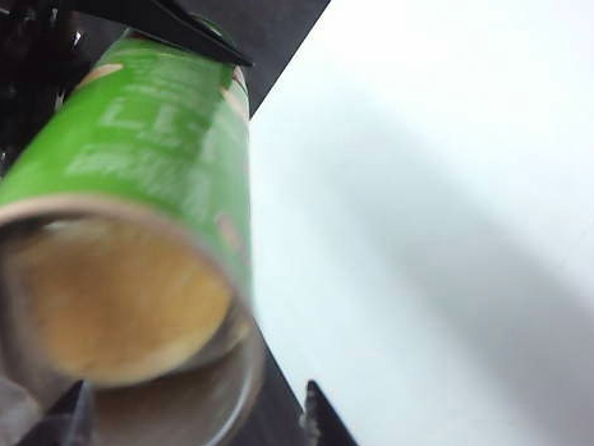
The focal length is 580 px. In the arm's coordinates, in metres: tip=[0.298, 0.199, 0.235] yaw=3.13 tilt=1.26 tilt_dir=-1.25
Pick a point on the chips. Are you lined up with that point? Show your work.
Chips: at (109, 298)
Spot straight below the gripper: below the picture
Error right in the picture ~ -0.034 m
Error up in the picture ~ 0.024 m
Picture right, in the arm's axes = (cos(yaw), sin(yaw)) = (cos(3.13), sin(3.13)) = (-1.000, 0.012)
Picture up, in the arm's axes = (-sin(yaw), cos(yaw)) = (-0.012, -1.000)
Move = error right * picture right + error up * picture up = -0.034 * (-1.000, 0.012) + 0.024 * (-0.012, -1.000) = (0.034, -0.024) m
Goal = tip + move = (0.298, 0.199) + (0.034, -0.024) = (0.332, 0.175) m
Distance to move = sqrt(0.034**2 + (-0.024)**2) = 0.042 m
Lined up (within 0.02 m)? 0.042 >= 0.02, so no
